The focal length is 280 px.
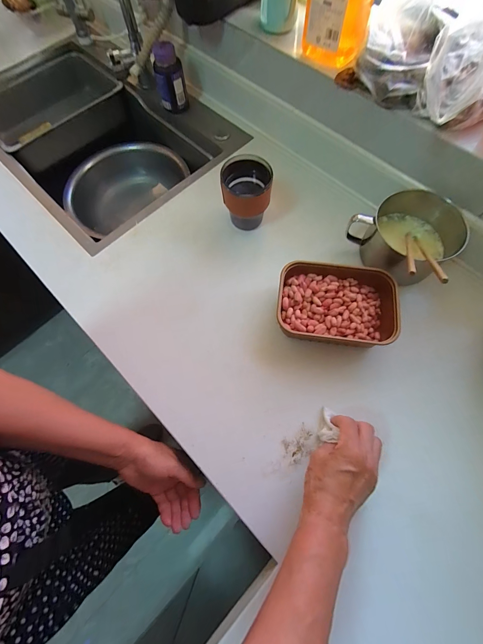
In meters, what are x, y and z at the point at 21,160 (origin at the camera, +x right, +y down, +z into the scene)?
(-0.552, -0.405, 0.704)

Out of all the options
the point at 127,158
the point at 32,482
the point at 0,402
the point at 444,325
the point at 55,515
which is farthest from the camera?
the point at 127,158

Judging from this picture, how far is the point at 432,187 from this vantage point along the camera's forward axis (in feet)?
1.557

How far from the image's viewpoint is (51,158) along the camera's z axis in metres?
0.737

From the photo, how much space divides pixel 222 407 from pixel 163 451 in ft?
0.351

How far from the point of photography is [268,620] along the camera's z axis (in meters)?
0.244

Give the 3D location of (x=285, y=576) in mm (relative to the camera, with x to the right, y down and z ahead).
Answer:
(42, 244, 269)

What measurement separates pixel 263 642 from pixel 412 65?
0.697 meters

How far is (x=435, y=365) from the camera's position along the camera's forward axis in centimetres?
49.6

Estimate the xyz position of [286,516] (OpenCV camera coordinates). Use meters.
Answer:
(0.063, 0.268, 0.387)

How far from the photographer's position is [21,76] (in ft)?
2.394

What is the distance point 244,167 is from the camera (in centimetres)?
48.6

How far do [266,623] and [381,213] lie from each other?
57.1 cm

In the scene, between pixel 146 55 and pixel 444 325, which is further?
pixel 146 55

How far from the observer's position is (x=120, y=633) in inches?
40.07

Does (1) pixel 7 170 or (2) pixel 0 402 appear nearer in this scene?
(2) pixel 0 402

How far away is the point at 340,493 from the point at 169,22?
0.883 metres

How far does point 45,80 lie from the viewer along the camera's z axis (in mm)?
963

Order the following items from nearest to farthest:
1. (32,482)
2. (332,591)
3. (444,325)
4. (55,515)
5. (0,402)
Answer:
(332,591) → (0,402) → (32,482) → (55,515) → (444,325)

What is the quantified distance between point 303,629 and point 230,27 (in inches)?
33.65

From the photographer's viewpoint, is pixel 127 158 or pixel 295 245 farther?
pixel 127 158

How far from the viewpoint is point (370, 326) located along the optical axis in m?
0.450

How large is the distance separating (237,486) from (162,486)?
0.418ft
